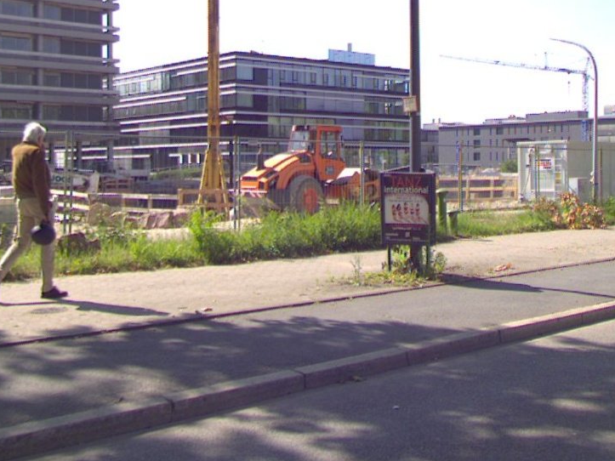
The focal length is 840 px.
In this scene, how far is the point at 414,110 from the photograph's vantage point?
11167 mm

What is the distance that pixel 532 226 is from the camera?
18.6 m

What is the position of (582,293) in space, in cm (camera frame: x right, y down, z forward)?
(318, 69, 994)

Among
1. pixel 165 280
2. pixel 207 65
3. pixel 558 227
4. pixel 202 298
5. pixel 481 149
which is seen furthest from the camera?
pixel 207 65

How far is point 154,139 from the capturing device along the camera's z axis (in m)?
14.2

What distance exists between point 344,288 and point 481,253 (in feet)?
15.2

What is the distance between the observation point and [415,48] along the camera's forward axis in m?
11.1

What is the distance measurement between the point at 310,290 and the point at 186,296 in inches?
56.4

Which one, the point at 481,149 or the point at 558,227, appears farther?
the point at 481,149

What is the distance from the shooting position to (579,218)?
64.8ft

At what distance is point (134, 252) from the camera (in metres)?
11.9

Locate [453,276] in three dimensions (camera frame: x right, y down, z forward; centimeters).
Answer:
(187, 56, 1092)

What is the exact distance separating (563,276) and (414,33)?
3.68 metres

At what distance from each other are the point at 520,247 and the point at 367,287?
219 inches

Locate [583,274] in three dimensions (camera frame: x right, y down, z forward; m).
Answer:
(3.70, 0.55, 11.48)

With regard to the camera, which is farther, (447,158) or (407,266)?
(447,158)

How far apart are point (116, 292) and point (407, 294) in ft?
10.9

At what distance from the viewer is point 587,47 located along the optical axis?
22700 millimetres

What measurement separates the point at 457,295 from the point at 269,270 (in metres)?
2.92

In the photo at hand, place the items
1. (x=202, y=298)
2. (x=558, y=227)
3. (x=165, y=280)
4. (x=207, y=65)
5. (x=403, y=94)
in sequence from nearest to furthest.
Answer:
(x=202, y=298) < (x=165, y=280) < (x=403, y=94) < (x=558, y=227) < (x=207, y=65)

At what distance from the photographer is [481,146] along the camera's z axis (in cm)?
2089

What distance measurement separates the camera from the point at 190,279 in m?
10.5

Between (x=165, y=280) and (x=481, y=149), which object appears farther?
(x=481, y=149)
